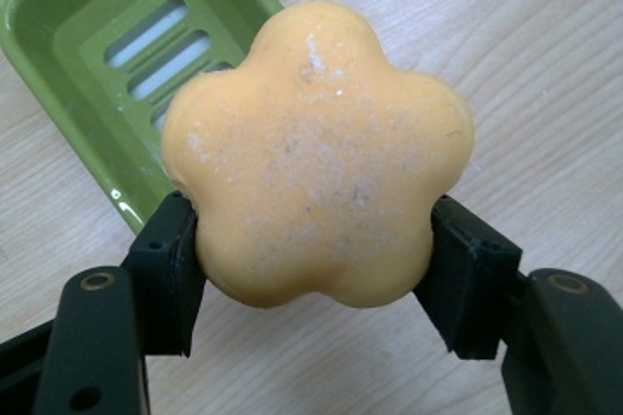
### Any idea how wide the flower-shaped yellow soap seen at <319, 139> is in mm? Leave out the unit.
65

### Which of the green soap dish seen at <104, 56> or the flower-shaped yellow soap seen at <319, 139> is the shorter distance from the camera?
flower-shaped yellow soap

